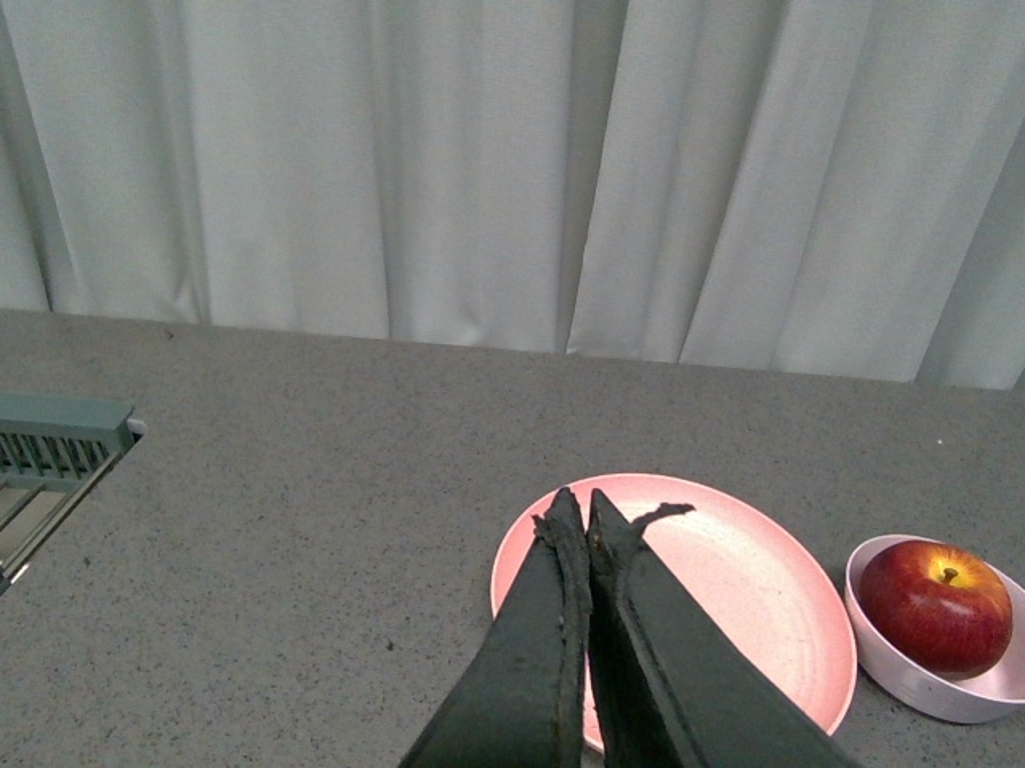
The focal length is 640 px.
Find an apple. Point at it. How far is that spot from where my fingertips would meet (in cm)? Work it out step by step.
Where the fingertips would meet: at (576, 509), depth ≈ 10.2 cm
Apple: at (931, 596), depth ≈ 37.0 cm
Forward = object depth - fingertip depth = 37.0 - 10.2 = 26.8 cm
Right of the fingertips ≈ 23.5 cm
Down from the fingertips ≈ 10.0 cm
Distance = √(forward² + right² + down²) = √(26.8² + 23.5² + 10.0²) = 37.0 cm
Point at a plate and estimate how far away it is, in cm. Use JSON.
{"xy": [763, 588], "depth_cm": 44.0}
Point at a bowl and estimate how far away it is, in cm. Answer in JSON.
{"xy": [987, 696], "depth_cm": 34.6}
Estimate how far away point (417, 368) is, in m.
0.674
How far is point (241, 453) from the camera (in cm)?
54.5
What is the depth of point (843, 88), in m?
0.545
